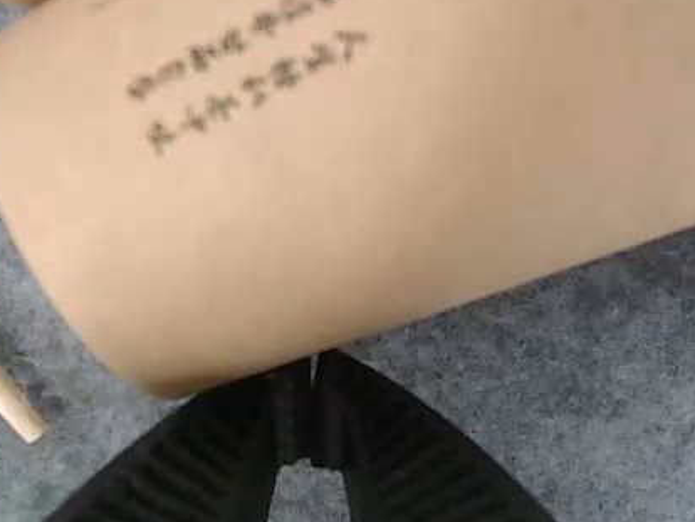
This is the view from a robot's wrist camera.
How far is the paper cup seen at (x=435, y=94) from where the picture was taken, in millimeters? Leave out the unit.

75

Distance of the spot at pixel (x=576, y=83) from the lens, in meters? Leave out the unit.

0.07

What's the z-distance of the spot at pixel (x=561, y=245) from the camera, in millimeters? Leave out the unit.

85

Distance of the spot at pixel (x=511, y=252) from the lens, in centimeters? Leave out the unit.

8

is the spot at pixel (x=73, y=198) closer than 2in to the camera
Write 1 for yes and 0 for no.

0

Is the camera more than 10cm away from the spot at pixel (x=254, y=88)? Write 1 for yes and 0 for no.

0

